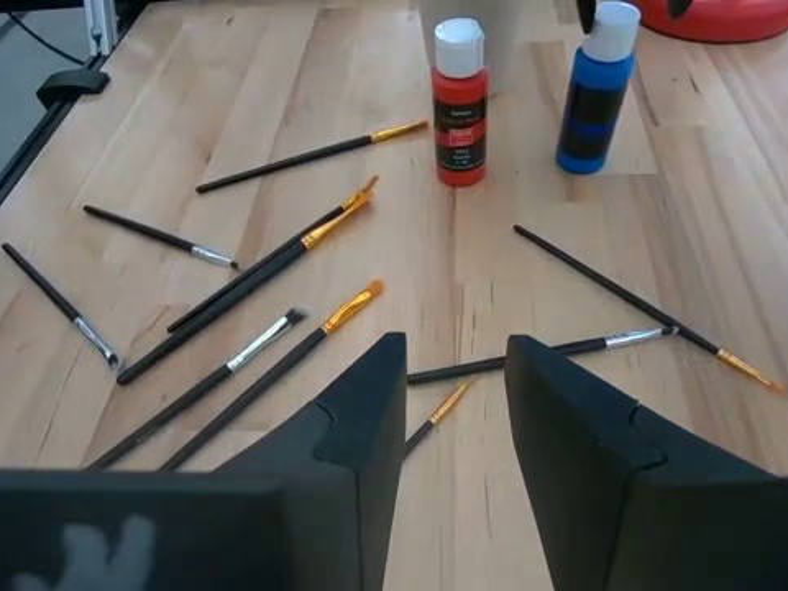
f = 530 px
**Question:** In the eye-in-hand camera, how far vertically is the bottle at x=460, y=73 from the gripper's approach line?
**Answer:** 6.9 centimeters up

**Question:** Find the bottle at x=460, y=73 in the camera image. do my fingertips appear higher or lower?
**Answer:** lower

